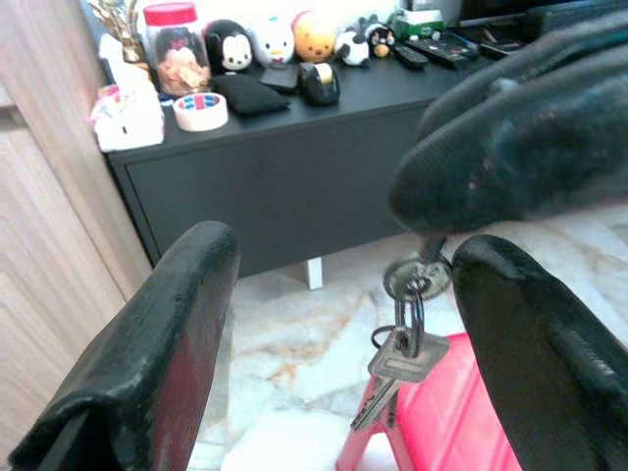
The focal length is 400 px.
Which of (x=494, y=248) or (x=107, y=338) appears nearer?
(x=107, y=338)

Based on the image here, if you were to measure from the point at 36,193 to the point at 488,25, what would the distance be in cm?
107.3

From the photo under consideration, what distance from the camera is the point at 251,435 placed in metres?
0.837

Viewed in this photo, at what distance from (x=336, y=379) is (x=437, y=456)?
55.8 cm

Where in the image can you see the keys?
(402, 340)

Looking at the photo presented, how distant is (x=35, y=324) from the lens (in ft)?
1.844

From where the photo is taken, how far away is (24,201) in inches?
17.82

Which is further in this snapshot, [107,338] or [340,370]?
[340,370]

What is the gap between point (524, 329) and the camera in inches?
2.81

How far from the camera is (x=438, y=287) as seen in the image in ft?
0.352

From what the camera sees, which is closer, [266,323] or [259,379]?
[259,379]

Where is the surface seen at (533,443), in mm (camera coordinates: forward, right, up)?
(71, 38, -38)

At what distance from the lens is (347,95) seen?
80.6 cm

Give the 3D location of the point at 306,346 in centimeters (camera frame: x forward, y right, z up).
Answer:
(100.1, -3.6, -28.8)

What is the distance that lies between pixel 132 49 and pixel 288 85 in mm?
332

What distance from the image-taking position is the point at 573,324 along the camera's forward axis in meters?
0.064

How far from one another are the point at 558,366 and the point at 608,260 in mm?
1400

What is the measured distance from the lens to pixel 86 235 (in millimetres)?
508
